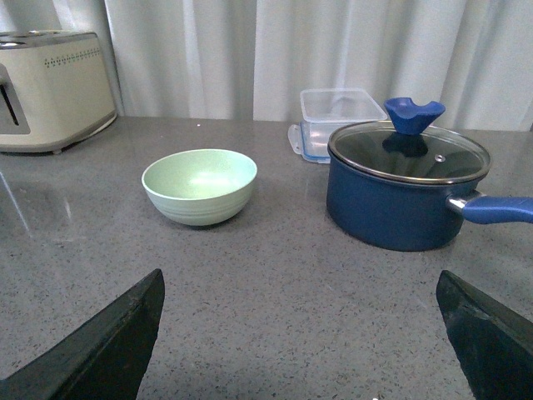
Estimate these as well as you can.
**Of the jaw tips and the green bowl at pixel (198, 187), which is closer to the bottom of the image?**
the jaw tips

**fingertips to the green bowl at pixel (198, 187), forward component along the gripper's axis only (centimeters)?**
31.8

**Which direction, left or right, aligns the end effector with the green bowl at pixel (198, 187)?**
left

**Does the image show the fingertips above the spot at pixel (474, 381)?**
yes

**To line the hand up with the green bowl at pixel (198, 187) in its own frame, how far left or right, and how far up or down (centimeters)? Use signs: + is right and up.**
-10.0, -13.3

